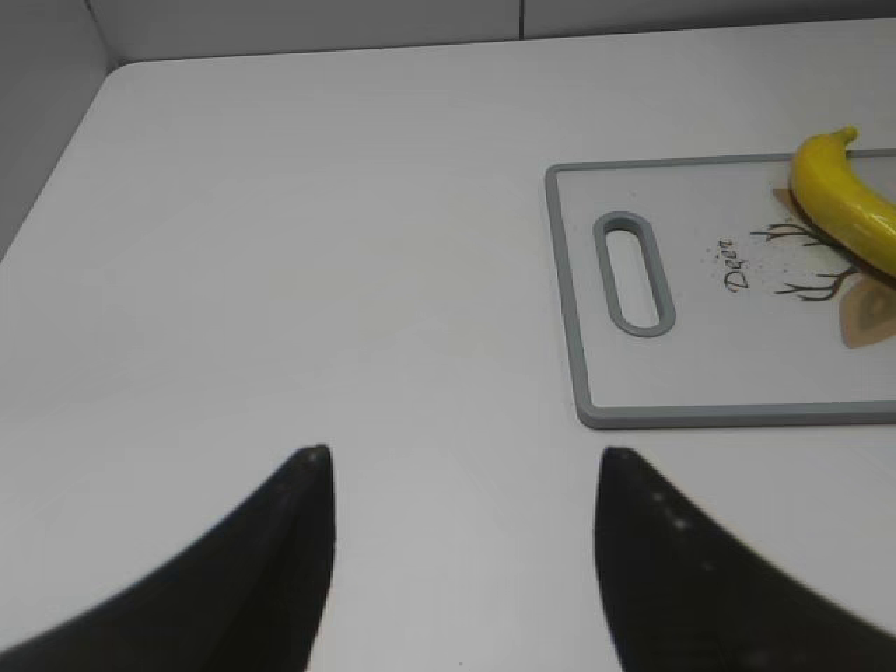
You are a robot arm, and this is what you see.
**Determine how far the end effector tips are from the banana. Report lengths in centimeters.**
41.1 cm

